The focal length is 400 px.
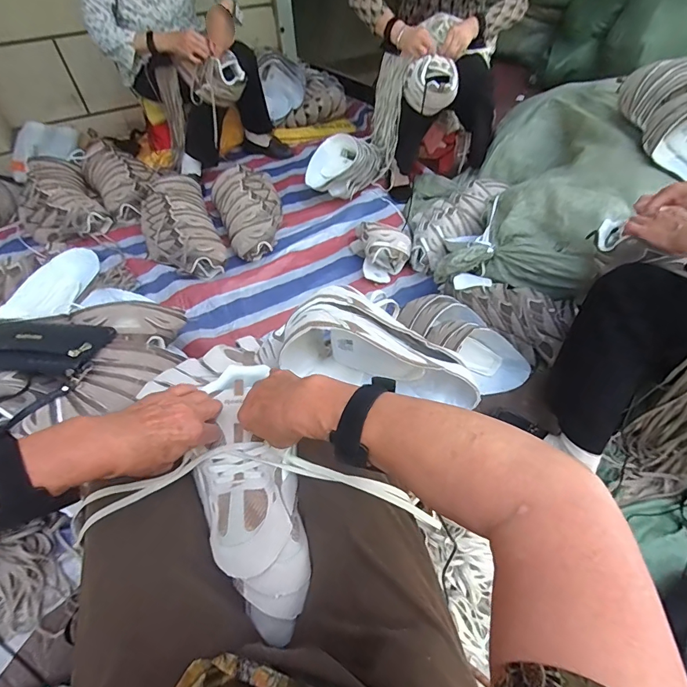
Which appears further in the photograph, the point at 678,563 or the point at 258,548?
the point at 678,563

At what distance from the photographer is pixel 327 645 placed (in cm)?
37.2

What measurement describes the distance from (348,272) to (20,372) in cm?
88.3

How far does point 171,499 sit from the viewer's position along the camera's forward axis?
43.9 cm

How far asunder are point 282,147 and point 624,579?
1.91m

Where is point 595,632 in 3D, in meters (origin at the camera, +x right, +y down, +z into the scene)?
(0.112, 0.128, 0.176)

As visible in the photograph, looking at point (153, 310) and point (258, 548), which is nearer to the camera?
point (258, 548)

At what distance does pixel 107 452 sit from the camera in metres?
0.33

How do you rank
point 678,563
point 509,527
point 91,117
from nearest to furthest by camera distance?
point 509,527
point 678,563
point 91,117

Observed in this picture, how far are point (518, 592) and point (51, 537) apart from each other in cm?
93.4

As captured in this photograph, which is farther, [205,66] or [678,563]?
[205,66]

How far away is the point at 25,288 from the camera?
863 millimetres

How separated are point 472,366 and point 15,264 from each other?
128.6cm

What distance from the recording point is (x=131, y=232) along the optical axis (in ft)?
4.73

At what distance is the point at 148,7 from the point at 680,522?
2115 mm

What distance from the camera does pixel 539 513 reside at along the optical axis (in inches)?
8.71

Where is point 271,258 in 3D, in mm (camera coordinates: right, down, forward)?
(-244, -288, 1344)

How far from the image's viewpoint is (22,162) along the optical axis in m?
1.59

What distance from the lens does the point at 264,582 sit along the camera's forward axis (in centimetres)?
40.7

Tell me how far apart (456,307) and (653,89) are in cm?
74.5

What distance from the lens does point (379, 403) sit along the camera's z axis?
1.034 ft

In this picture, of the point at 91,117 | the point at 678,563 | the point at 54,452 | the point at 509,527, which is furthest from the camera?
the point at 91,117

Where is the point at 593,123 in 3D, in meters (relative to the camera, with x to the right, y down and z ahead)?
(0.672, -0.590, 1.067)
